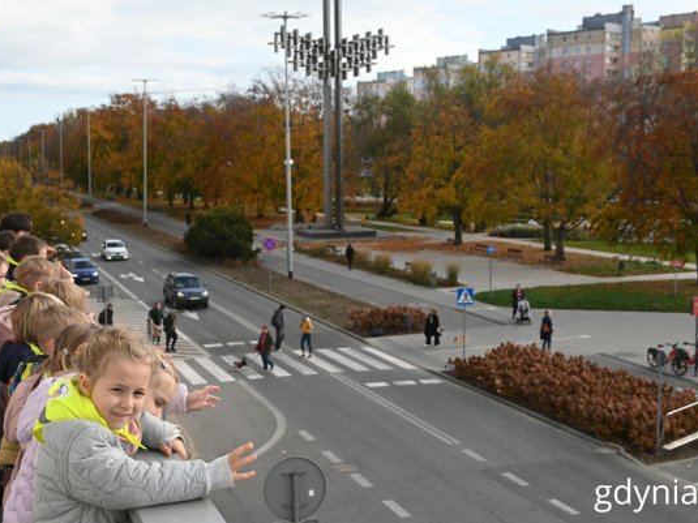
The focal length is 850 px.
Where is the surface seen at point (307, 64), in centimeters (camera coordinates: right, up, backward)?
(-292, 1379, -5962)

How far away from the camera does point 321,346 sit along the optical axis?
28196 mm

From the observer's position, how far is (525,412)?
65.0 feet

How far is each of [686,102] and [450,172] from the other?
74.5 feet

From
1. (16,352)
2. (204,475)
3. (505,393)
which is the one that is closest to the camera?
(204,475)

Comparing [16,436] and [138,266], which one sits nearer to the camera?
[16,436]

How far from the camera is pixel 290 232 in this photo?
42.5 m

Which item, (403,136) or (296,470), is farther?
(403,136)

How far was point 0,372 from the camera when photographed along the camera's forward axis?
5621mm

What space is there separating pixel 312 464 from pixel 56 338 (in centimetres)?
252

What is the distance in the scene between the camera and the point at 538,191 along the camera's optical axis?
48.8 metres

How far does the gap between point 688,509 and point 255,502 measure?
7113mm

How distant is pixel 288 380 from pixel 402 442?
6.63 metres

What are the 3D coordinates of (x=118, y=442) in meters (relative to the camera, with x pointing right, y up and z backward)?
(-0.97, -0.76, -3.57)

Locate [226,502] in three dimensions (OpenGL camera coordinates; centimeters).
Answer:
(-204, -402, -1421)

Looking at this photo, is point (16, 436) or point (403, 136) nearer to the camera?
point (16, 436)

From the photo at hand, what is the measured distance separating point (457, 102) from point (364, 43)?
839 centimetres

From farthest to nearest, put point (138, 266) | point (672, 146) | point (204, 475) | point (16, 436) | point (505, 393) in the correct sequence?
1. point (138, 266)
2. point (672, 146)
3. point (505, 393)
4. point (16, 436)
5. point (204, 475)

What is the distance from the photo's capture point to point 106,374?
360cm

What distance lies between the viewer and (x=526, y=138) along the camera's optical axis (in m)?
48.6

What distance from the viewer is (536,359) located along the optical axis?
2196 centimetres

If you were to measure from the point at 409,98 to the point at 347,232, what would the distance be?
21.9 m

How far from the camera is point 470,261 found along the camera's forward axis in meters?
49.7
